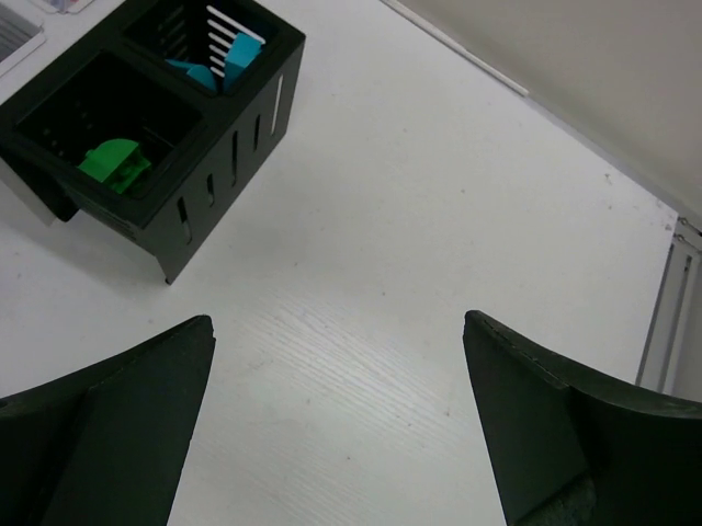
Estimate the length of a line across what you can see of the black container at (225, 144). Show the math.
Real size ≈ 16.0 cm
Edges: (75, 44), (252, 177)
Apparent size = √((252 − 75)² + (177 − 44)²) = 221 px
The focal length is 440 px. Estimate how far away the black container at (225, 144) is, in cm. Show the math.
Distance from the camera = focal length × real size ÷ apparent size = 440 × 16.0 ÷ 221 = 31.9 cm
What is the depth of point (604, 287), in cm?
48.7
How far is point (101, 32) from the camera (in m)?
0.28
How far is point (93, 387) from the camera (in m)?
0.08
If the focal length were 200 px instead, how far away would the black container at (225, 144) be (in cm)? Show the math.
Distance from the camera = focal length × real size ÷ apparent size = 200 × 16.0 ÷ 221 = 14.5 cm
